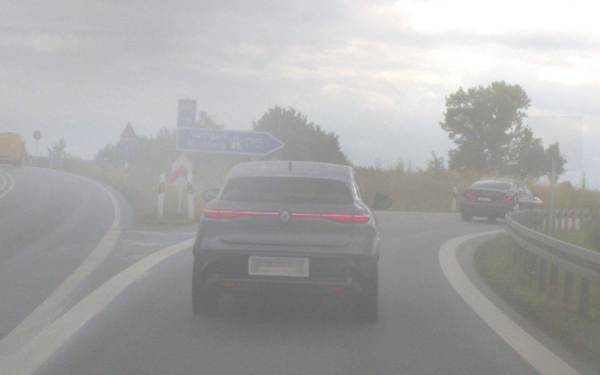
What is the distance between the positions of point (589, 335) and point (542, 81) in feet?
71.6

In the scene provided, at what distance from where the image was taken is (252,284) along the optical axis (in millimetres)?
13808

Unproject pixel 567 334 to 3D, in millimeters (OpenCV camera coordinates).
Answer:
(2509, 1372, 14868)

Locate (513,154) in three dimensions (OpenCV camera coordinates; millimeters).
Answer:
(4904, -763, 36359)

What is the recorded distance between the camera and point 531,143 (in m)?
36.3

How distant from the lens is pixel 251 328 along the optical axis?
1374 cm

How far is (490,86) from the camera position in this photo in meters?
36.4

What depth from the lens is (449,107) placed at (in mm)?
36475

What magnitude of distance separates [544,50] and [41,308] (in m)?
22.9

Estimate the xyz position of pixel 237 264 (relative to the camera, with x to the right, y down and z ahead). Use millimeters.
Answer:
(-550, 670, 13847)

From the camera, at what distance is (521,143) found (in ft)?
119

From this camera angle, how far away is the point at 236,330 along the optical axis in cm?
1381

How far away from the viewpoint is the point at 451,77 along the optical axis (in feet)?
120

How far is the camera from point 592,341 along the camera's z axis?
562 inches
